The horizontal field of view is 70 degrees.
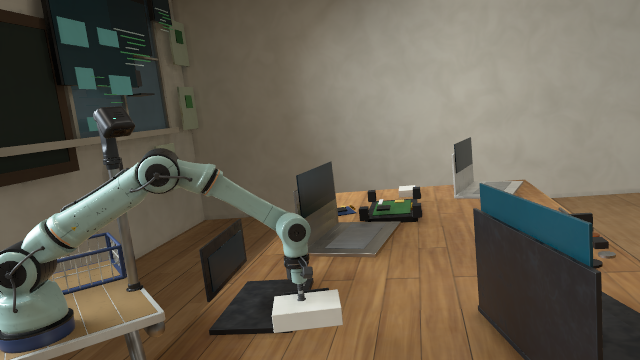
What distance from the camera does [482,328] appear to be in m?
1.354

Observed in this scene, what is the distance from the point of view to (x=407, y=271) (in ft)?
6.138

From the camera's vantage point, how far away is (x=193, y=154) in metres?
6.870

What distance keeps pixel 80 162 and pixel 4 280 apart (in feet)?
12.648

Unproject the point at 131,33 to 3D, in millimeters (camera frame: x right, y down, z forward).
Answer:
(-2159, -1678, 5261)

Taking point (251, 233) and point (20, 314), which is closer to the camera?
point (20, 314)

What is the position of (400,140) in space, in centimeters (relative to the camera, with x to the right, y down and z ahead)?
(109.9, -53.9, 626.7)

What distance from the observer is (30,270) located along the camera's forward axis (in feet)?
3.632

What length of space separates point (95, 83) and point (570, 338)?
4.747 meters

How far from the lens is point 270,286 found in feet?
5.971

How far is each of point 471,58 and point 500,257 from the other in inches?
204.80

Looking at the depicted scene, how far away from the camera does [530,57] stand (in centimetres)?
577.3

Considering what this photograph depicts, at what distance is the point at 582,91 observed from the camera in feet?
18.770

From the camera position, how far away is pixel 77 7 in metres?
4.432

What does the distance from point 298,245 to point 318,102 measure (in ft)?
17.575

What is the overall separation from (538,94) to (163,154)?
5750 millimetres

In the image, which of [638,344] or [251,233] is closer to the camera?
[638,344]

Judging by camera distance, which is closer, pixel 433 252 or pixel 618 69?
pixel 433 252

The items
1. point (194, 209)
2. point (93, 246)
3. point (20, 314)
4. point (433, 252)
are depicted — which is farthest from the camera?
point (194, 209)

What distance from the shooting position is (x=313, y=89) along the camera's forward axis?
638.6 cm

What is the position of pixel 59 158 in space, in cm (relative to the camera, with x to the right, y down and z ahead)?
(-238.2, -19.7, 420.1)

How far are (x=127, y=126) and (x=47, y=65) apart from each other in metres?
3.489

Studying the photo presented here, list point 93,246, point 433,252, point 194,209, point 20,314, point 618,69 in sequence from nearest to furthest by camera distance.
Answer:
point 20,314, point 433,252, point 93,246, point 618,69, point 194,209
